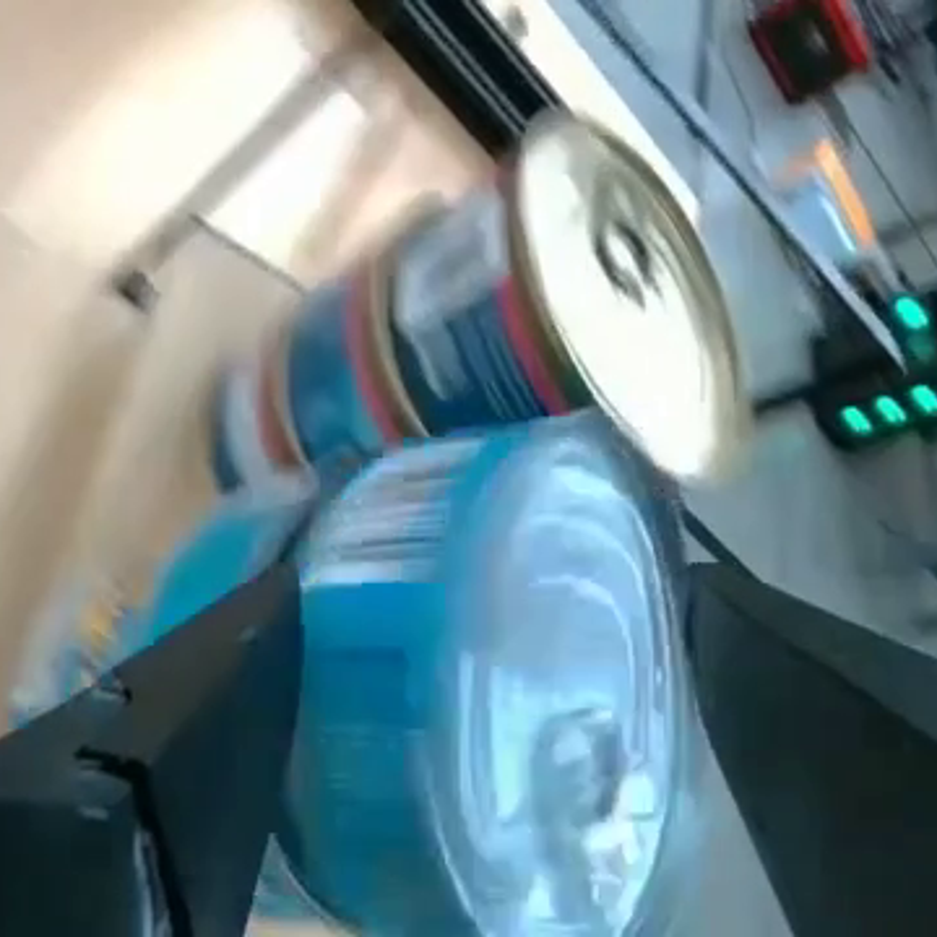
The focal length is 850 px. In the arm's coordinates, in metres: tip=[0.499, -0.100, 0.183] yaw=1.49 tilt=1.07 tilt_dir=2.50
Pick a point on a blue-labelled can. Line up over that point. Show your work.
Blue-labelled can: pixel (488, 662)
Spot straight below the gripper: (478, 613)
Gap right in the picture ≈ 0.000 m
Gap up in the picture ≈ -0.007 m
Picture right, in the arm's axes = (cos(yaw), sin(yaw)) = (cos(1.49), sin(1.49)) = (0.081, 0.997)
Picture up, in the arm's axes = (-sin(yaw), cos(yaw)) = (-0.997, 0.081)
Move = gap right × picture right + gap up × picture up = 0.000 × (0.081, 0.997) + (-0.007) × (-0.997, 0.081) = (0.007, -0.001) m
Target = tip + move = (0.499, -0.100) + (0.007, -0.001) = (0.506, -0.101) m
Distance to move = √(0.007² + (-0.001)²) = 0.007 m
Lined up already (within 0.02 m)? 0.007 < 0.02, so yes
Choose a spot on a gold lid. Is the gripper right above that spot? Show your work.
Gold lid: pixel (618, 295)
Spot straight below the gripper: (478, 613)
Gap right in the picture ≈ 0.058 m
Gap up in the picture ≈ 0.087 m
Picture right, in the arm's axes = (cos(yaw), sin(yaw)) = (cos(1.49), sin(1.49)) = (0.081, 0.997)
Picture up, in the arm's axes = (-sin(yaw), cos(yaw)) = (-0.997, 0.081)
Move = gap right × picture right + gap up × picture up = 0.058 × (0.081, 0.997) + 0.087 × (-0.997, 0.081) = (-0.082, 0.065) m
Target = tip + move = (0.499, -0.100) + (-0.082, 0.065) = (0.417, -0.035) m
Distance to move = √((-0.082)² + 0.065²) = 0.105 m
Lined up (within 0.02 m)? 0.105 ≥ 0.02, so no
